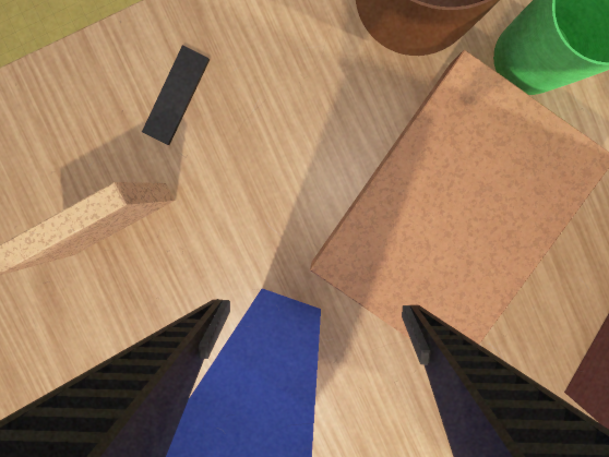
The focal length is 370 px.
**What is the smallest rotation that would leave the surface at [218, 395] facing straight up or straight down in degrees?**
~90 degrees

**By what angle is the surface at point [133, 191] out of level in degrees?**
~90 degrees

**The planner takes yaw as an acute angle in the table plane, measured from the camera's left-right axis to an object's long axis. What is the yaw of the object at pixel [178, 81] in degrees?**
~64 degrees

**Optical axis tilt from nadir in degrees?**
~7 degrees

